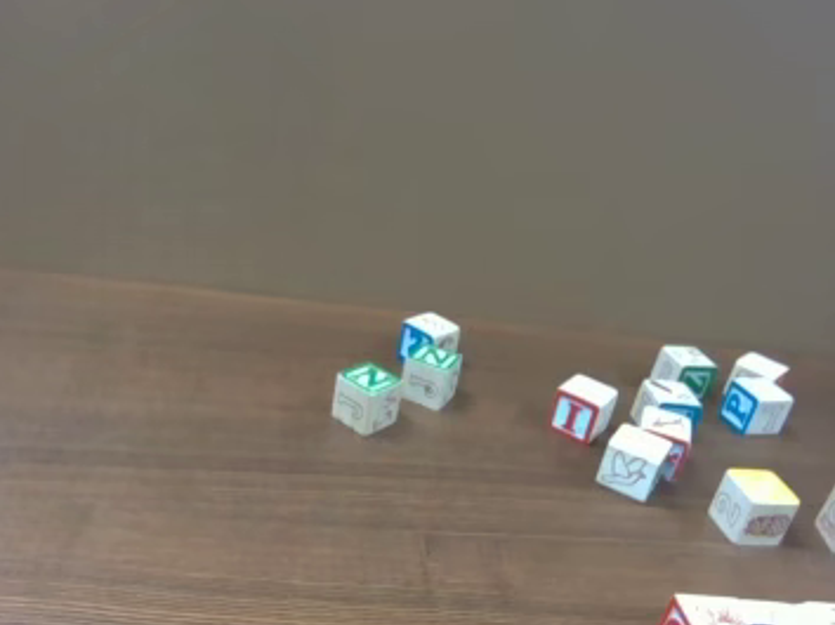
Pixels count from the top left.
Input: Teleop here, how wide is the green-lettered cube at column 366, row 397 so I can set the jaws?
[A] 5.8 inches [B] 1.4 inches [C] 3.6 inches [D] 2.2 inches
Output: B
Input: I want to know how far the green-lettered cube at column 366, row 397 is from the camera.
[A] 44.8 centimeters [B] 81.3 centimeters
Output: A
